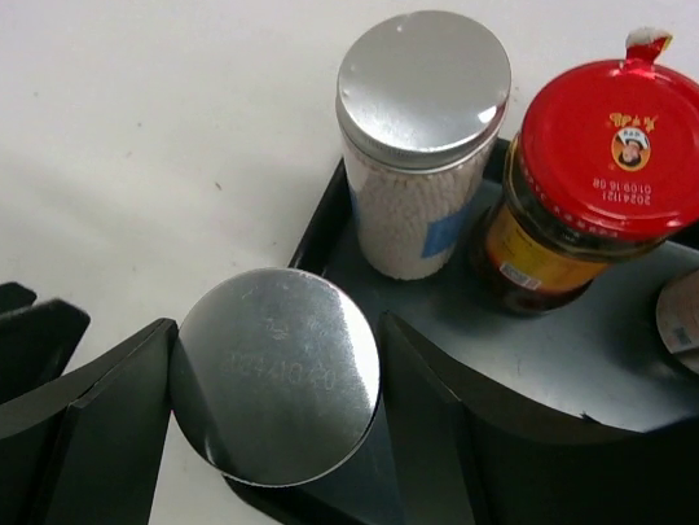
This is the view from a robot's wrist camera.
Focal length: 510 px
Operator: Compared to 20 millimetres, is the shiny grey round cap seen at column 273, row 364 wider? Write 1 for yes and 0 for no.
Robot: 1
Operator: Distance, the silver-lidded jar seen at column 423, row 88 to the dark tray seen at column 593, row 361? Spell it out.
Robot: one hundred ninety-one millimetres
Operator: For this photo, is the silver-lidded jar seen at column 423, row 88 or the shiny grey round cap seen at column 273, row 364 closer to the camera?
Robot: the shiny grey round cap
